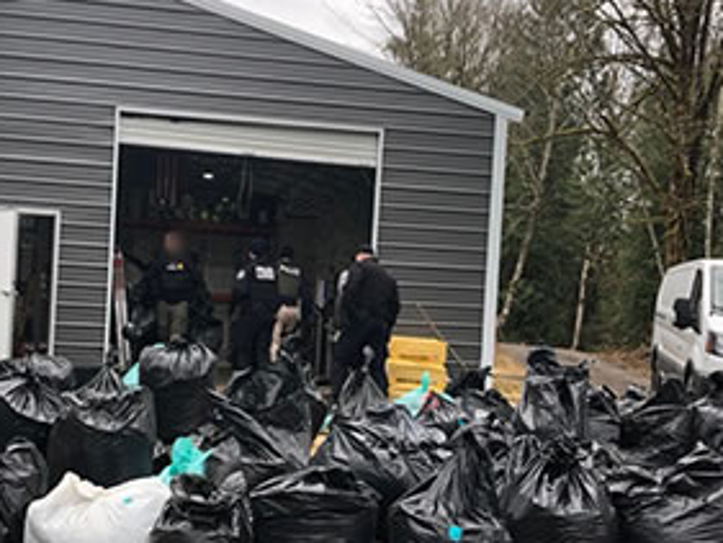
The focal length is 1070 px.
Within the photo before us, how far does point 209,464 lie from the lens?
525 centimetres

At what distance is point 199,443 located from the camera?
558 centimetres

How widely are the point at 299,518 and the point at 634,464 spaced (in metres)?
1.59

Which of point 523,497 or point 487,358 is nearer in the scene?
point 523,497

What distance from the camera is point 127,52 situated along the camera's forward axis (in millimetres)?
10609

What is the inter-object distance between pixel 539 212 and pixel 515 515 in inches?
948

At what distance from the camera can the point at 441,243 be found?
37.3 ft

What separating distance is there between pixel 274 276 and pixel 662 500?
7.62m

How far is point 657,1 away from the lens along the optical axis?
1820 cm

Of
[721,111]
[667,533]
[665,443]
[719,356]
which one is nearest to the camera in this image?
[667,533]

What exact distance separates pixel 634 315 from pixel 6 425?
67.6 feet

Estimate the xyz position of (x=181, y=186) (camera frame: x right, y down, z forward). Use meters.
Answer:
(-2.58, -1.20, 15.22)

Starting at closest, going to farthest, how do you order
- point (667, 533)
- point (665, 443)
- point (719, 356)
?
point (667, 533), point (665, 443), point (719, 356)

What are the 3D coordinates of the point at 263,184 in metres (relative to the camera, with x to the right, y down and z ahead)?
(-1.43, -1.24, 15.44)

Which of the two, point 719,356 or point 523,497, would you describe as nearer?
point 523,497

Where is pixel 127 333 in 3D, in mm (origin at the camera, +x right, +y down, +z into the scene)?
(-2501, 660, 11226)

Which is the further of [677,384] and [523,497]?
[677,384]

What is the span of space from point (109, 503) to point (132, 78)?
22.3 feet

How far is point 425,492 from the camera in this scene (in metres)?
4.41

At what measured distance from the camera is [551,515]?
4.17 metres

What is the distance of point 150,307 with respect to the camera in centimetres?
1199

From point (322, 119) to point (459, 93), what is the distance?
1.43 metres

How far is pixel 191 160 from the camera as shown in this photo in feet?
49.0
